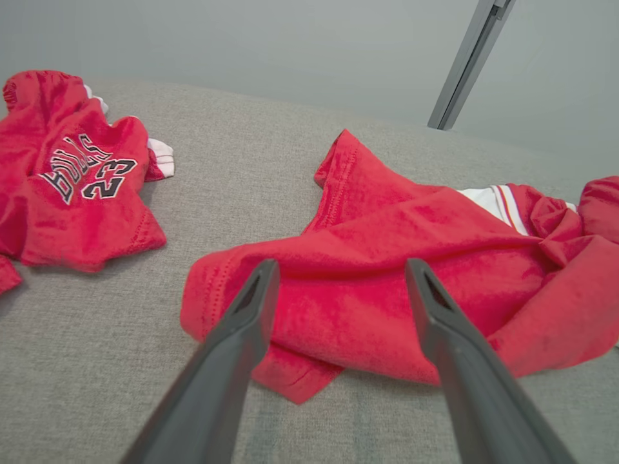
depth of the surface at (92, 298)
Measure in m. 0.193 m
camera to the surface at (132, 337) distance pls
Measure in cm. 18.1 cm
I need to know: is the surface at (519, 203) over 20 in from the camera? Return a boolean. false
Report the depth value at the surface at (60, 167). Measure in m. 0.213 m
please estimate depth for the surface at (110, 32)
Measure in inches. 23.8 in
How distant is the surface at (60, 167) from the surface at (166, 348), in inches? 5.3 in
